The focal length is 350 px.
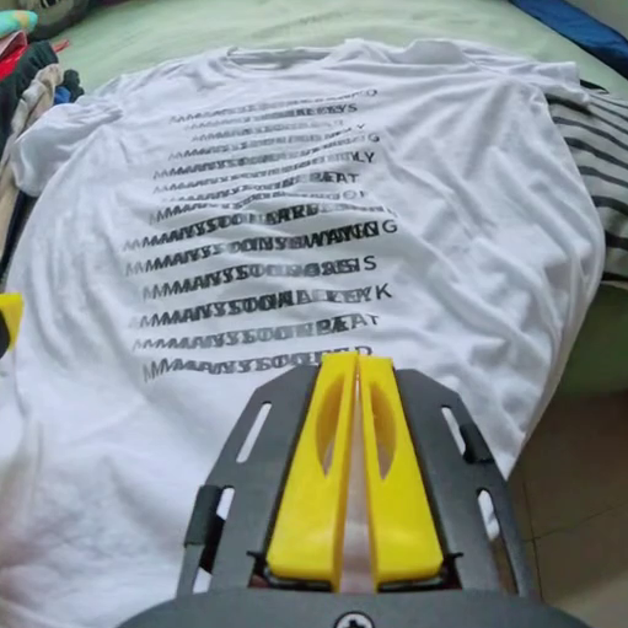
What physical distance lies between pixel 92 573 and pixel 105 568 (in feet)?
0.044

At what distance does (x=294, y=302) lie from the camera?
0.246 meters

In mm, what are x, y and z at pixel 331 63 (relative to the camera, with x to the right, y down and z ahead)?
(12, -374, 447)

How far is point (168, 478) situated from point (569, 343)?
0.299m

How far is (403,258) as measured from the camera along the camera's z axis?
0.820 ft

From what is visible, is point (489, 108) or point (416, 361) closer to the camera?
point (416, 361)

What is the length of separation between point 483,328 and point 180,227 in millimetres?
258

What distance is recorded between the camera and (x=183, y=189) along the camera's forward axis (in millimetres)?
326

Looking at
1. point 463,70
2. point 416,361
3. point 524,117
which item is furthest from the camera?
point 463,70

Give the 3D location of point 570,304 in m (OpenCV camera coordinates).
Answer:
(0.185, -0.014, 0.206)

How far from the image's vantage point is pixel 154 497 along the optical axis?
186 millimetres

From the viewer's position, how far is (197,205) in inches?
11.68

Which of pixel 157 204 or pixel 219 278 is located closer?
pixel 219 278

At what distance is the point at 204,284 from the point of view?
0.263 meters

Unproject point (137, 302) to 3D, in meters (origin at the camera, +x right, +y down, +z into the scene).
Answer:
(-0.145, -0.012, 0.266)

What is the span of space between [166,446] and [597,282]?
0.340 meters

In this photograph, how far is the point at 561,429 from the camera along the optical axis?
630 mm

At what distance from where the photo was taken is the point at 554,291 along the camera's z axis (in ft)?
0.684

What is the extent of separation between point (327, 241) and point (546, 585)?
2.656ft

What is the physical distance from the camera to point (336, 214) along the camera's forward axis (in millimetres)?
270

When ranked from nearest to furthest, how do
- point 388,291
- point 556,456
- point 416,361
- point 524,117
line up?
1. point 416,361
2. point 388,291
3. point 524,117
4. point 556,456

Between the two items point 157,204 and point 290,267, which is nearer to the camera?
point 290,267

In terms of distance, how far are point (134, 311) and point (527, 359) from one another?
29.6 cm
